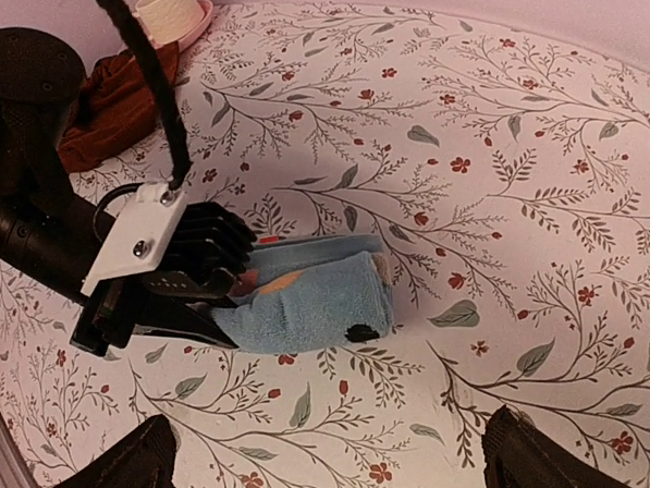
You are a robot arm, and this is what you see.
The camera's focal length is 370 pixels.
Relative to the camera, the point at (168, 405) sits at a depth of 256 millimetres.
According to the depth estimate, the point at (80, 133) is 441 millimetres from the camera.
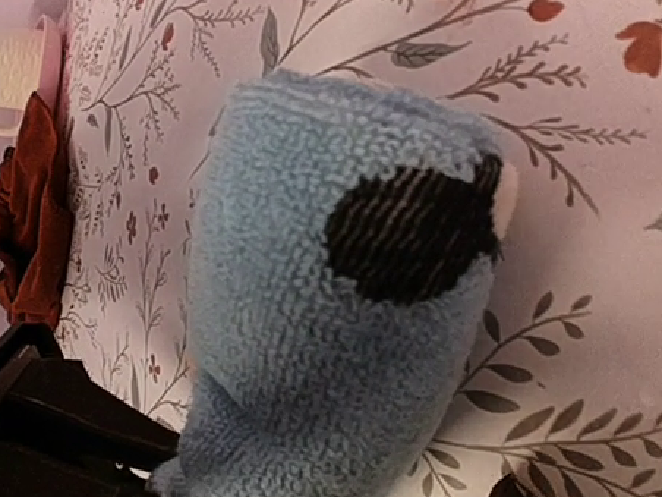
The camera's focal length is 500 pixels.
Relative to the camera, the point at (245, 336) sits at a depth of 84 millimetres.
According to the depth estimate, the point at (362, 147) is 74 millimetres from the camera.
